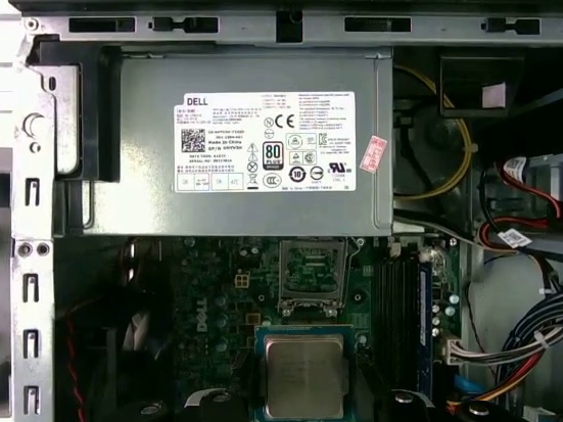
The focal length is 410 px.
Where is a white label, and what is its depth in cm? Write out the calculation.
Pixel: (256, 142)
Endpoints: (174, 143), (354, 141)
Size in pixels = sqrt((354 - 174)^2 + (143 - 141)^2) = 180 px
Physical size: about 7.7 cm
Distance from the camera = focal length * physical size / size in pixels = 410 * 7.7 / 180 = 17.5 cm
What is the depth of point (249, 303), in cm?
31.4
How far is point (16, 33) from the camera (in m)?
0.330
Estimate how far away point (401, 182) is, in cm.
32.5
